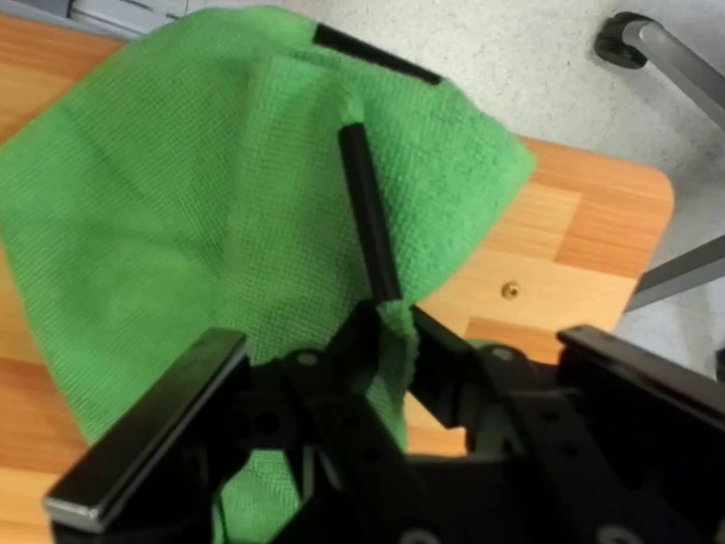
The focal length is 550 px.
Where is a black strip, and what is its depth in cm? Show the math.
Pixel: (353, 140)
Endpoints: (349, 125), (388, 301)
Span in pixels = √((388 - 349)² + (301 - 125)²) = 180 px
True span ≈ 5.1 cm
Depth = focal length × true span / span in pixels = 550 × 5.1 / 180 = 15.6 cm
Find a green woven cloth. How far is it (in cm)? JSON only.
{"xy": [165, 195], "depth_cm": 19.7}
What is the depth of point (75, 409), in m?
0.221
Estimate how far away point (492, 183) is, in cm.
17.1
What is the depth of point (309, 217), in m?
0.178
